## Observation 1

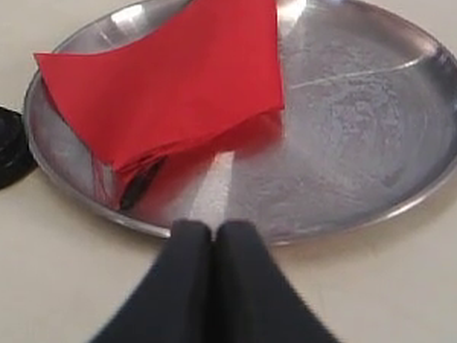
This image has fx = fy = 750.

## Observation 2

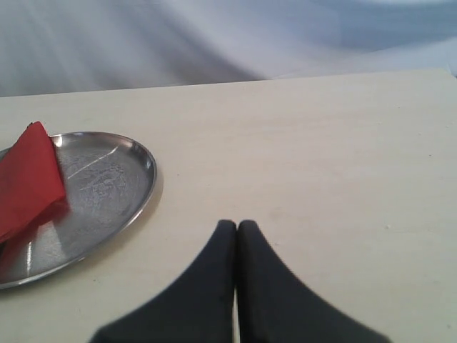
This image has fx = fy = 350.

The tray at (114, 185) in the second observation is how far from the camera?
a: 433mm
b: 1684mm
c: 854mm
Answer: a
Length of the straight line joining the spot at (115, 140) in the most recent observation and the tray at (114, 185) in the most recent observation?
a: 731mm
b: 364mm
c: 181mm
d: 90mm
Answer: d
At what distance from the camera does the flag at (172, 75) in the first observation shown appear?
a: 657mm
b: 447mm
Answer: b
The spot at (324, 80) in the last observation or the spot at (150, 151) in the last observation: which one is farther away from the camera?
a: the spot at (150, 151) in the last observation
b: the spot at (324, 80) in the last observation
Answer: b
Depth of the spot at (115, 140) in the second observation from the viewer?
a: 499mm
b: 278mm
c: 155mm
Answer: a
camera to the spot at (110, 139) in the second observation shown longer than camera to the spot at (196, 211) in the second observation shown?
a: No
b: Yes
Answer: b
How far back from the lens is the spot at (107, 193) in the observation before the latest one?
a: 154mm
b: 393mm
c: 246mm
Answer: b
